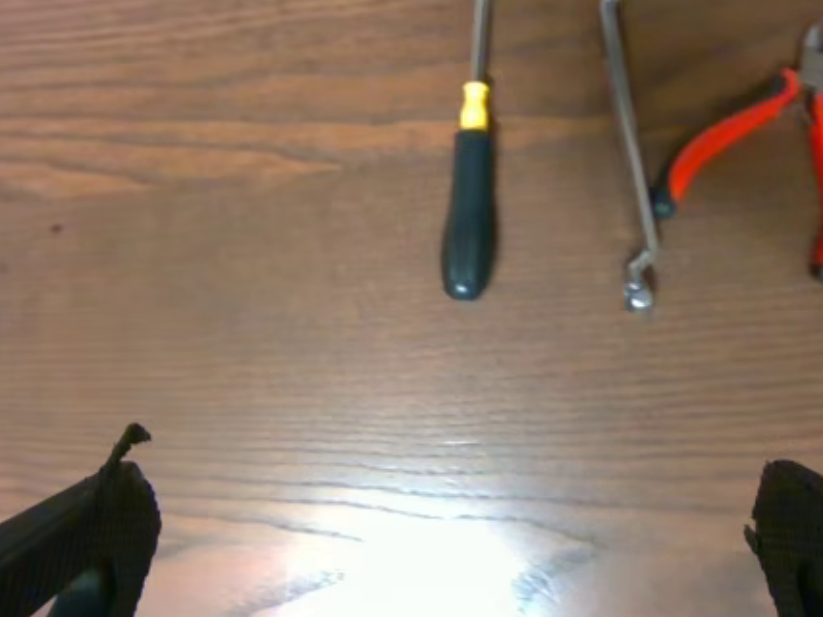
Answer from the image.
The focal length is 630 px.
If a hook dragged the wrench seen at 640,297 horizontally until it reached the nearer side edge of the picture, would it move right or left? Right
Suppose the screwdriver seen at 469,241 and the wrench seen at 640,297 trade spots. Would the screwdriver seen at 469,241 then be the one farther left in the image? No
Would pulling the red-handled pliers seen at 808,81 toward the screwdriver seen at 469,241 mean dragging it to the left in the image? Yes
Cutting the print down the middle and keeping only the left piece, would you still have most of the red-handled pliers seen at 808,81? No
